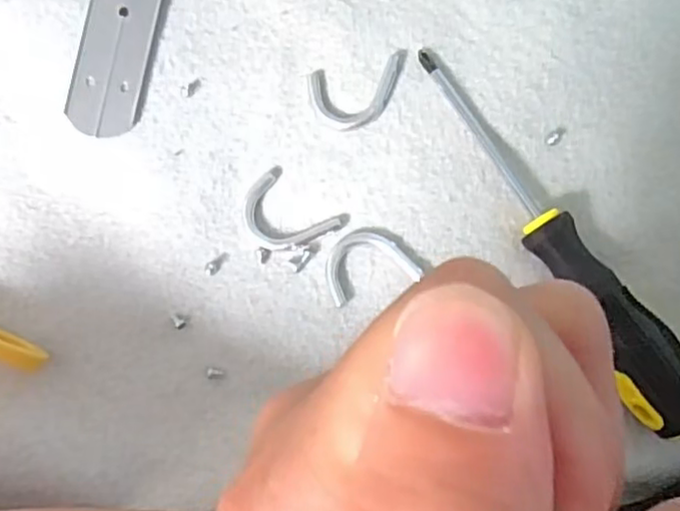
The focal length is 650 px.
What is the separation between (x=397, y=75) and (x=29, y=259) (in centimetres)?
19.4

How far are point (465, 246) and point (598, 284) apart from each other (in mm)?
60

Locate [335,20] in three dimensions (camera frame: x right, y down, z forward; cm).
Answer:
(-0.2, -11.6, 31.7)

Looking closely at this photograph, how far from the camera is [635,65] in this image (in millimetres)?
306

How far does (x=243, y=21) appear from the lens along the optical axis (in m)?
0.321

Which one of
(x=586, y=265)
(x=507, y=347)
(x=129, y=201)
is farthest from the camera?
(x=129, y=201)

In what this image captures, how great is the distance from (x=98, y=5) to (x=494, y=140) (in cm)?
20.5

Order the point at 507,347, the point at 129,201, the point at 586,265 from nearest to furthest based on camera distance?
the point at 507,347 → the point at 586,265 → the point at 129,201

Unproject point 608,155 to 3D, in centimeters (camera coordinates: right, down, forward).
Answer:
(12.6, -4.7, 30.2)

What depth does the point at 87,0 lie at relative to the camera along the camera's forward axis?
12.68 inches

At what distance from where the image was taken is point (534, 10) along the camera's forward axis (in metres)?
0.312

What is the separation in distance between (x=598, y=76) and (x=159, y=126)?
213mm

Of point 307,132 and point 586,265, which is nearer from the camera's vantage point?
point 586,265

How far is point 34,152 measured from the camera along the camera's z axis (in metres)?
0.316

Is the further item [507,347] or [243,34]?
[243,34]

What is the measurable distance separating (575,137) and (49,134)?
25.3cm

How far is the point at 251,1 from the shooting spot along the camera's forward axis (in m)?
0.322

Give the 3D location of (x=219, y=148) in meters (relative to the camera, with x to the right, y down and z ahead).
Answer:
(-0.058, -0.052, 0.313)

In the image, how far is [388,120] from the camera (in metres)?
0.310

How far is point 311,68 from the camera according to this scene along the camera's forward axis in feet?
1.036

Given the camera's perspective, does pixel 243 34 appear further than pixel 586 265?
Yes

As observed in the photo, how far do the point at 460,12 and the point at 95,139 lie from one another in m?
0.188

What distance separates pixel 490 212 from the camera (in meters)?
0.304
